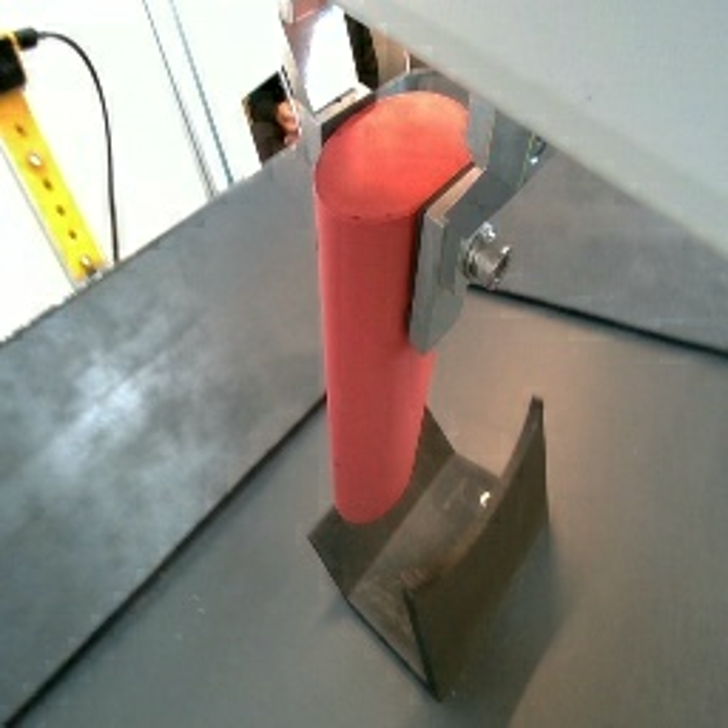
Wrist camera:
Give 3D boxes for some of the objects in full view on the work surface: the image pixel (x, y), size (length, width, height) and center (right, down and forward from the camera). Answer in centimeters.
- dark metal bracket: [433, 573], [11.8, 10.5, 6.9], [4.0, 7.1, 28.8] cm

